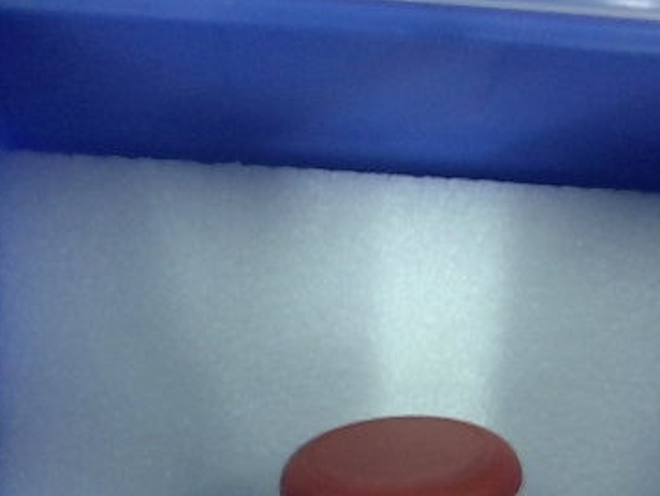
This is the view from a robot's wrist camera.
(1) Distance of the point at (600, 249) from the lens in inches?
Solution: 6.6 inches
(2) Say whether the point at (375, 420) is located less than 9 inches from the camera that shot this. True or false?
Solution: true
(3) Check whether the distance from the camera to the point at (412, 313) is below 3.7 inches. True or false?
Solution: false
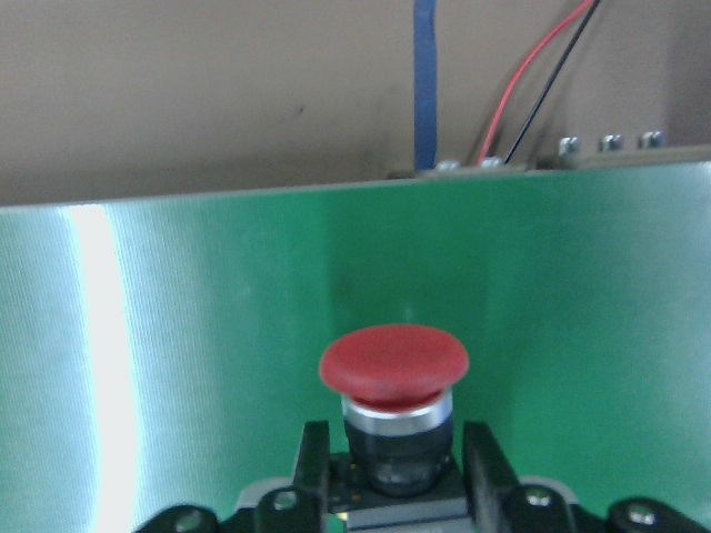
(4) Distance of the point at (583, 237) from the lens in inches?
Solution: 6.8 inches
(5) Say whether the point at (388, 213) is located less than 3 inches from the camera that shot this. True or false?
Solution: false
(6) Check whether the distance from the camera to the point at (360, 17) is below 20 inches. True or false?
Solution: true
